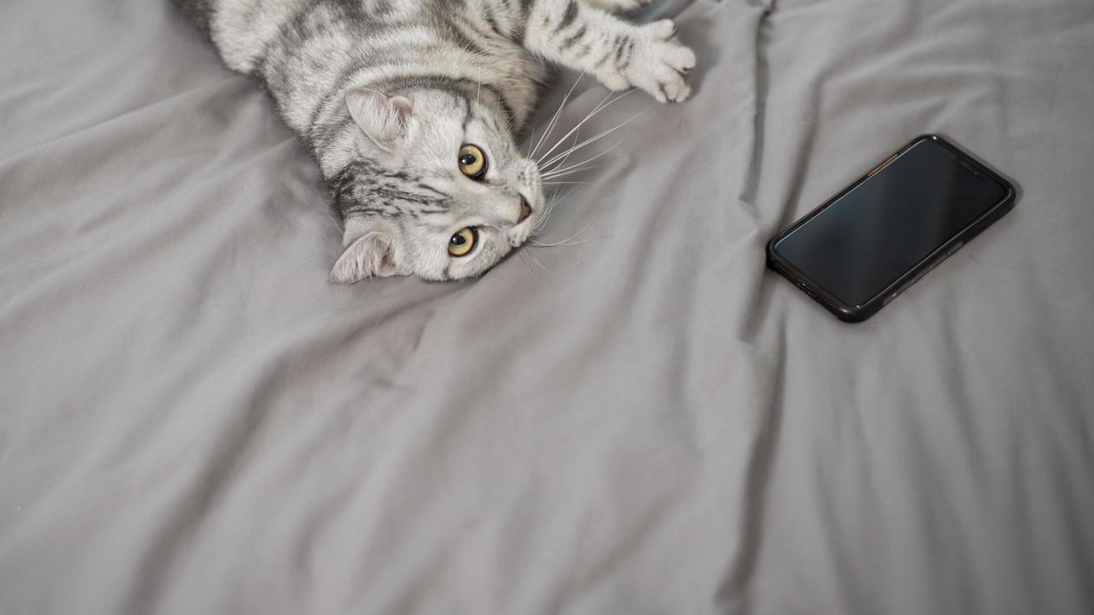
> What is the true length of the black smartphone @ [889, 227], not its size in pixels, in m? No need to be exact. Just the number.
0.14
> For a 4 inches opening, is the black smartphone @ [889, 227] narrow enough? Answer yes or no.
Yes
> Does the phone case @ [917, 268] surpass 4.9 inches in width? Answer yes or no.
No
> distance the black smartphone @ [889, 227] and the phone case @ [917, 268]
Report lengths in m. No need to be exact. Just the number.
0.03
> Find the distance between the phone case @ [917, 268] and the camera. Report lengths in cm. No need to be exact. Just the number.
55
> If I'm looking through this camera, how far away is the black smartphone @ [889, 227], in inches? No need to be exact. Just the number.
23
